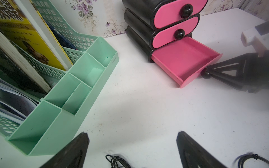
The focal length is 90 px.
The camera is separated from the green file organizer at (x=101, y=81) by 12 inches.
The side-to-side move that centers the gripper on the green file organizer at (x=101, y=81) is 4 inches to the left.
